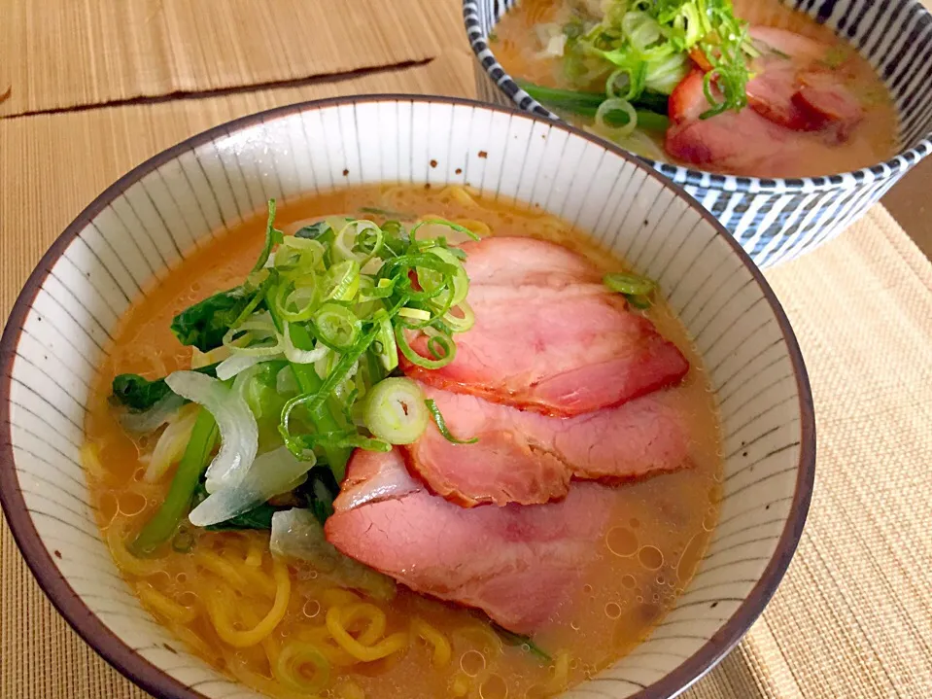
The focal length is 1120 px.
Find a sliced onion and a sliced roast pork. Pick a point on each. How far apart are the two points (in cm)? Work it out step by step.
Sliced onion: pixel (252, 487), depth ≈ 27.7 cm
Sliced roast pork: pixel (466, 541), depth ≈ 28.3 cm
Offset across the image ≈ 5.5 cm
Depth offset = 28.3 − 27.7 = 0.6 cm
Straight-line distance = √(offset across the image² + depth offset²) = √(5.5² + 0.6²) = 5.5 cm
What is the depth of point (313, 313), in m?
0.274
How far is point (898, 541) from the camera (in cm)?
33.3
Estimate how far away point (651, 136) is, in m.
0.395
